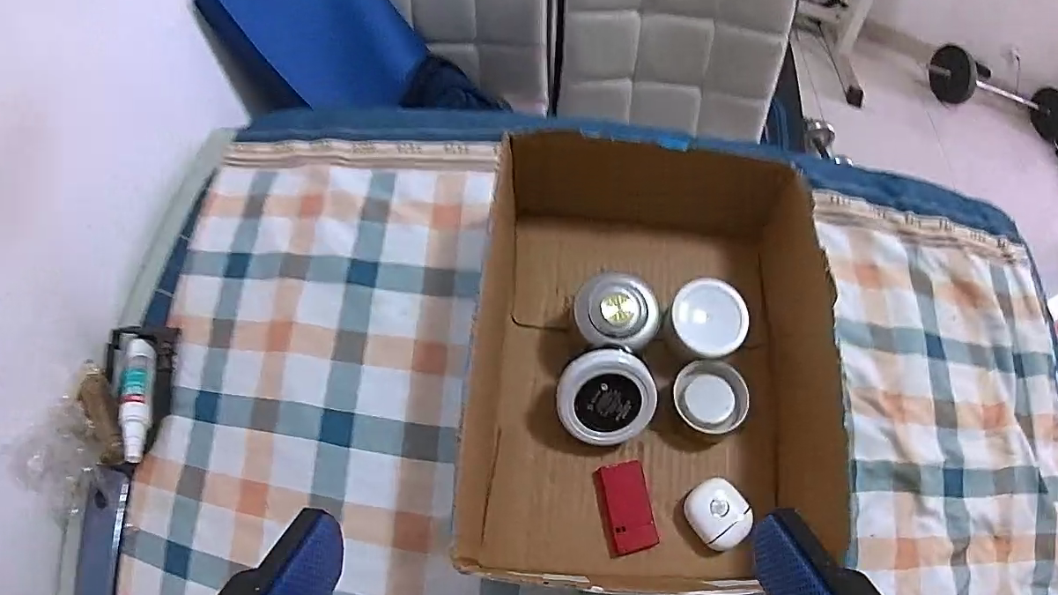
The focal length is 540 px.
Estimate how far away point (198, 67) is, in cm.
54.9
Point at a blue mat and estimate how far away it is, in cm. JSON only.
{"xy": [313, 14], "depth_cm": 67.7}
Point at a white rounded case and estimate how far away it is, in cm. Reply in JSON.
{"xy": [719, 513], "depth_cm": 39.4}
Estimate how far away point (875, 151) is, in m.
1.648
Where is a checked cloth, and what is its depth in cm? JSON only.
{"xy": [330, 306], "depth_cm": 48.5}
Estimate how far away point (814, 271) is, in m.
0.398
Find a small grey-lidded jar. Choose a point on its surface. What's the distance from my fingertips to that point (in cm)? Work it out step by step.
Where the fingertips would meet: pixel (546, 491), depth ≈ 13.1 cm
Small grey-lidded jar: pixel (711, 395), depth ≈ 43.2 cm
Forward = object depth - fingertip depth = 43.2 - 13.1 = 30.1 cm
Right of the fingertips ≈ 13.7 cm
Down from the fingertips ≈ 0.2 cm
Total distance = sqrt(forward^2 + right^2 + down^2) = sqrt(30.1^2 + 13.7^2 + 0.2^2) = 33.1 cm
